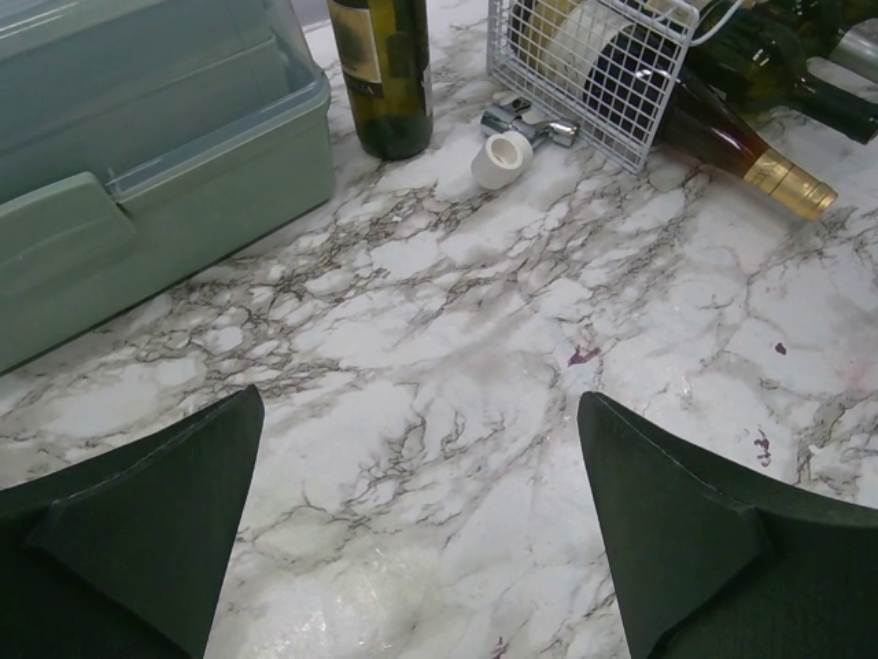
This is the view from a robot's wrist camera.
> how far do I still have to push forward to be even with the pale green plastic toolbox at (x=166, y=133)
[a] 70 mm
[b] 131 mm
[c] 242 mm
c
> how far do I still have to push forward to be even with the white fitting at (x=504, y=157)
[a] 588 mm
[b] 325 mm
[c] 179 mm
b
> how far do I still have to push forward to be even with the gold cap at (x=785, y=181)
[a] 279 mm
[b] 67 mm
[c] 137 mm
a
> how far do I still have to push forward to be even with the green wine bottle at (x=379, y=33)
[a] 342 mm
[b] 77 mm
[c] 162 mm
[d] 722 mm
a
